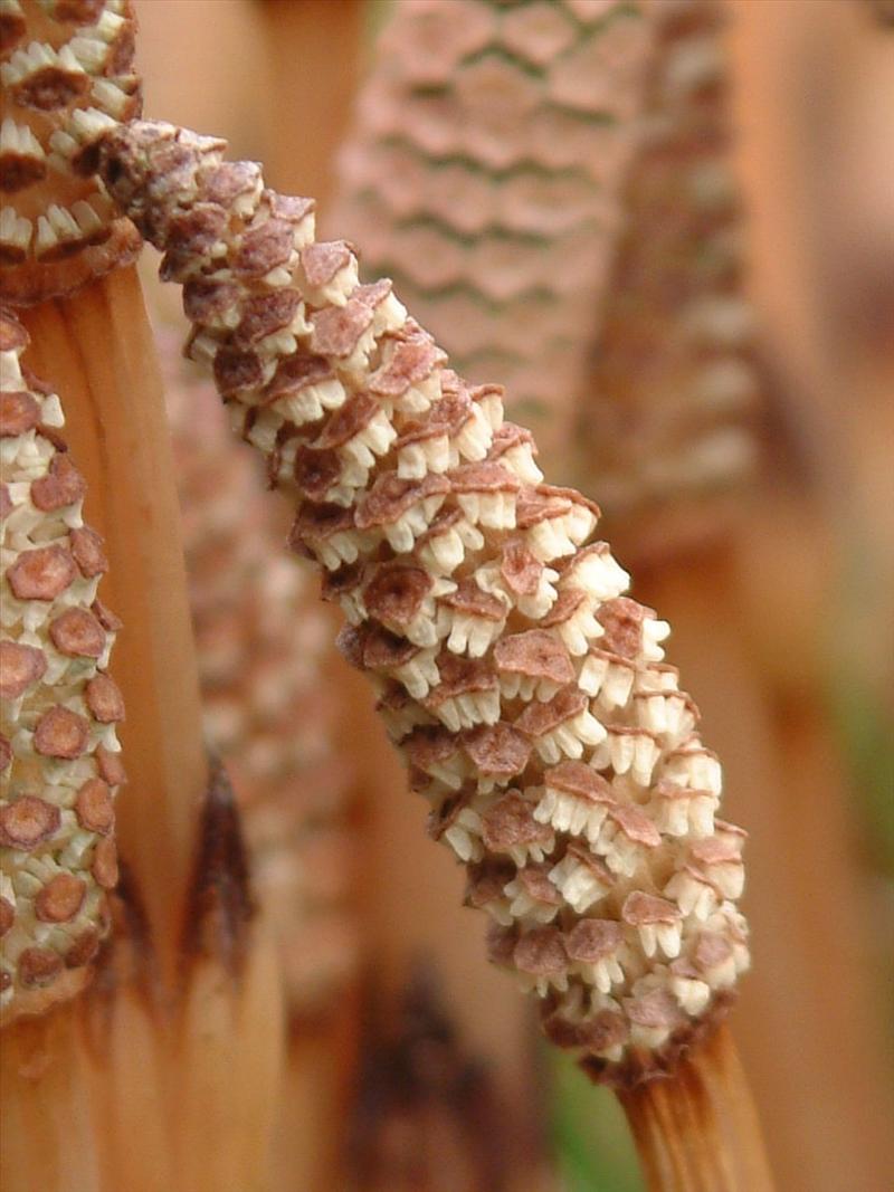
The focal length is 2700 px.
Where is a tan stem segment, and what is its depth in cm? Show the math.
Pixel: (138, 579)
Edges: (94, 283), (171, 970)
Apparent size = √((171 - 94)² + (970 - 283)²) = 691 px
Physical size ≈ 2.2 cm
Depth = focal length × physical size / apparent size = 2700 × 2.2 / 691 = 8.6 cm
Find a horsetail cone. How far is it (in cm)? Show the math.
Pixel: (465, 616)
Edges: (179, 129), (709, 1023)
Apparent size = √((709 - 179)² + (1023 - 129)²) = 1039 px
Physical size ≈ 3.1 cm
Depth = focal length × physical size / apparent size = 2700 × 3.1 / 1039 = 8.1 cm
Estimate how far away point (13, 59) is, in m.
0.07
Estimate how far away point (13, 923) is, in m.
0.08
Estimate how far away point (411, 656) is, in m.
0.08
